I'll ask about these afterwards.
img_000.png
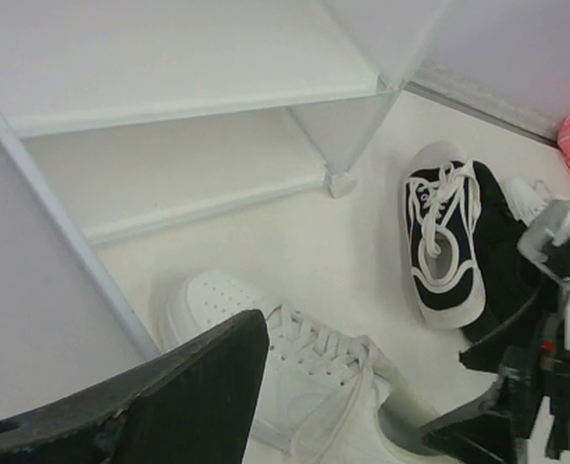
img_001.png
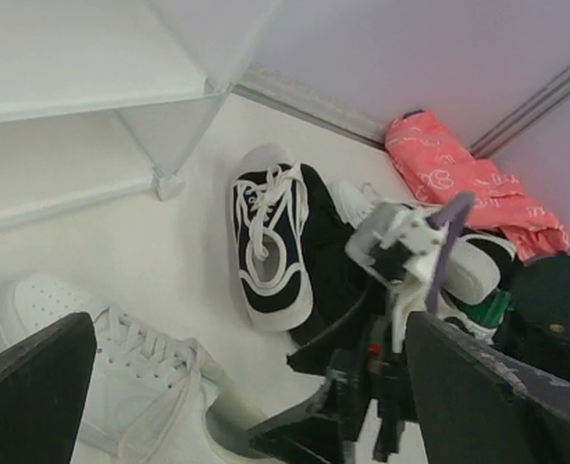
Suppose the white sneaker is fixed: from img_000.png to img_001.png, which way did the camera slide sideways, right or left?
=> Right.
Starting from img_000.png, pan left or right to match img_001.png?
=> Right.
